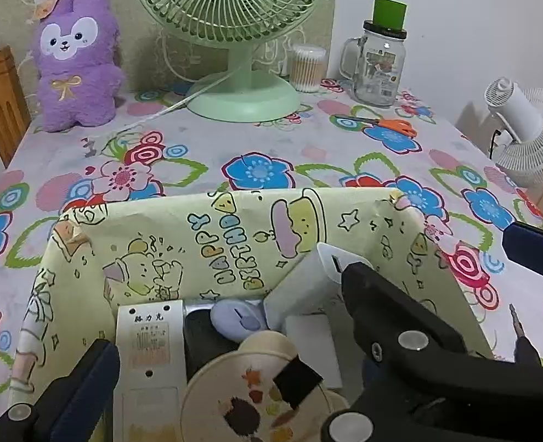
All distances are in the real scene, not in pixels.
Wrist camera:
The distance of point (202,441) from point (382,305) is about 0.106 meters.
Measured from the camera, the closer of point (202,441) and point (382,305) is point (382,305).
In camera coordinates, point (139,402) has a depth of 0.151 meters.
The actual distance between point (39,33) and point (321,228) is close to 0.483 meters.
